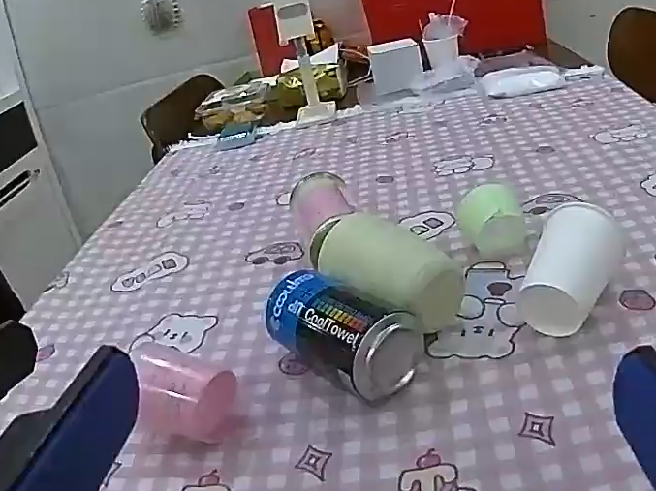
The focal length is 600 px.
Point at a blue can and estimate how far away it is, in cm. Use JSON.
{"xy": [367, 347], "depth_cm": 37.3}
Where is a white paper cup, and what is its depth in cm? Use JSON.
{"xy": [577, 255], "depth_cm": 41.5}
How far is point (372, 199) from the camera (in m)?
0.717
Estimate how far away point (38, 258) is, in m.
1.544
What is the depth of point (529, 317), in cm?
42.8
